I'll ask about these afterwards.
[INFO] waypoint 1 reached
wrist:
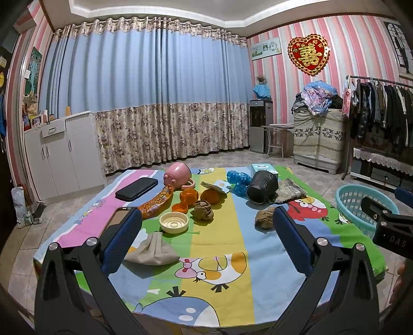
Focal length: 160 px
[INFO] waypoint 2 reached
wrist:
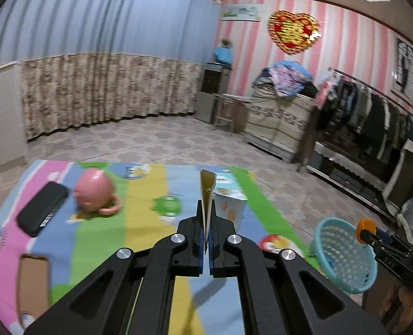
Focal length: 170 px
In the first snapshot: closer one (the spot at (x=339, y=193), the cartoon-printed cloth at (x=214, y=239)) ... cartoon-printed cloth at (x=214, y=239)
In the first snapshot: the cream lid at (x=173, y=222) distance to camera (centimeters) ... 32.2
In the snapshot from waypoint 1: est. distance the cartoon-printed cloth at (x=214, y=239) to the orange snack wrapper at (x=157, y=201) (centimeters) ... 19.1
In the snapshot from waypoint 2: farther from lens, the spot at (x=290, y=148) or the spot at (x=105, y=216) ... spot at (x=290, y=148)
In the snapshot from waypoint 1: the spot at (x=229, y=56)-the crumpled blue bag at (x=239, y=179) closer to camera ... crumpled blue bag at (x=239, y=179)
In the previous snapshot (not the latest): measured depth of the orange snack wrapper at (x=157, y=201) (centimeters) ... 39.4
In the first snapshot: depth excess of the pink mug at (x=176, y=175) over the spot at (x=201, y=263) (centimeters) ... 27.8
